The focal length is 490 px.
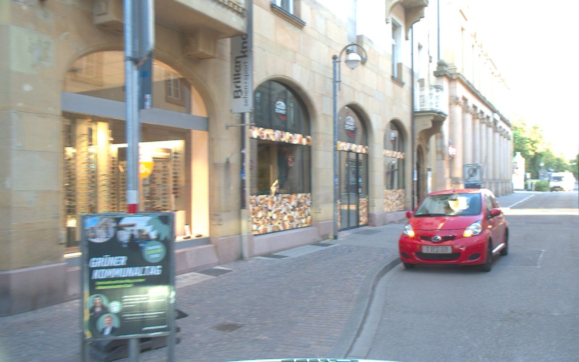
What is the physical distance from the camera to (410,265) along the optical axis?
365 inches

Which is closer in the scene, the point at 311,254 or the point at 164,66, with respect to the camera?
the point at 164,66

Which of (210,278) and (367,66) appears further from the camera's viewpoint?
(367,66)

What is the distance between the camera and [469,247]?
836 cm

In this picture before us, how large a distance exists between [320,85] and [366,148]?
408cm

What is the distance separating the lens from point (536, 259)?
32.4ft

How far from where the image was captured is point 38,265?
227 inches

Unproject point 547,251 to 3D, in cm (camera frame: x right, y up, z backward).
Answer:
(572, -158, -1101)

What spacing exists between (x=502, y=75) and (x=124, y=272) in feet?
160

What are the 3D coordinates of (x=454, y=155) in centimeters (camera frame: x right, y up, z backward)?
(909, 123, -2757)

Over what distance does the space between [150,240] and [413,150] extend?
17.3 meters

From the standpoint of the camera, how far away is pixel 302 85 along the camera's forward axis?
11.7m

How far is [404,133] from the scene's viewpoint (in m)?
19.4

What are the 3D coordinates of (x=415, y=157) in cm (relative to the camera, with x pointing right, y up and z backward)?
(495, 82, -1991)

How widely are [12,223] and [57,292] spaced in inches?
39.3

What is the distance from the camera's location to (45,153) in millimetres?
5895

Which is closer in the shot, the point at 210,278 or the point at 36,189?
the point at 36,189

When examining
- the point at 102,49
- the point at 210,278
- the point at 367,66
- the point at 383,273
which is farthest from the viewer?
the point at 367,66

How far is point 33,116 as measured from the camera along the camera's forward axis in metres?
5.75

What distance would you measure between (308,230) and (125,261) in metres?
8.47

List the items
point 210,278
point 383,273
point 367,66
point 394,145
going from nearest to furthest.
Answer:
point 210,278 < point 383,273 < point 367,66 < point 394,145

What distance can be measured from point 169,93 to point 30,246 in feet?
15.5

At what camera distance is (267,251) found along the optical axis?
10.2m
